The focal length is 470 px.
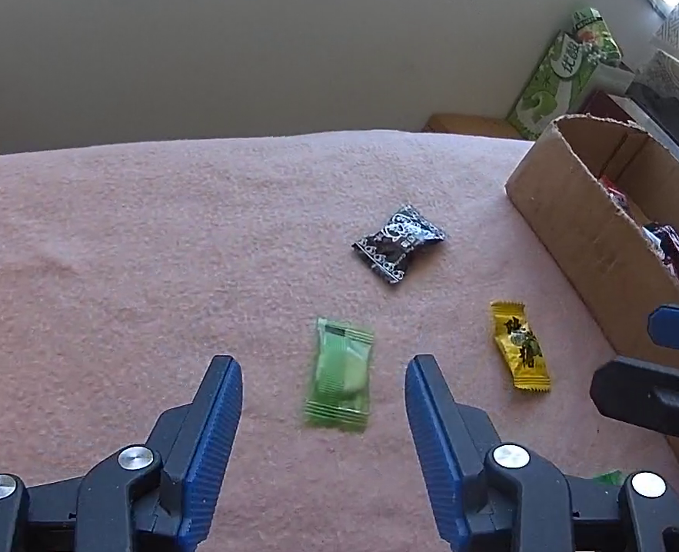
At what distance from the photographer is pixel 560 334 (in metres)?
0.24

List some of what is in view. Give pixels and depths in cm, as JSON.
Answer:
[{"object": "pink blanket", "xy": [28, 289], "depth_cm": 16.0}]

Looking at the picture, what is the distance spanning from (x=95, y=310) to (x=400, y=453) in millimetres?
130

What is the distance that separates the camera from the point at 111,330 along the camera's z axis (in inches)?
6.49

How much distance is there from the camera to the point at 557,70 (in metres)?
0.82

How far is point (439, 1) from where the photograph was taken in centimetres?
64.9

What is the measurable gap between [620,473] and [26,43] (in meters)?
0.68

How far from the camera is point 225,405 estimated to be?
9.8cm

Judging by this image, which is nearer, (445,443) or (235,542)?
(445,443)

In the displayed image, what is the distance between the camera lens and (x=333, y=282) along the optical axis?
21.4cm

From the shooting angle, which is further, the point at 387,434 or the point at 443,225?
the point at 443,225

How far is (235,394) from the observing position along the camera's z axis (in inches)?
4.24

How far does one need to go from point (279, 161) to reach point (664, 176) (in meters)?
0.32

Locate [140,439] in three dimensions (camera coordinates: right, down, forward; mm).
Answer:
(-67, 57, 145)

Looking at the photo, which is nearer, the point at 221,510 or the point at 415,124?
the point at 221,510

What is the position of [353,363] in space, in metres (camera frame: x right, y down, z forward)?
(0.006, 0.035, 0.188)

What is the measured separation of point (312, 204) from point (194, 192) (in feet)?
0.20

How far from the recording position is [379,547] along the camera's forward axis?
0.486 ft
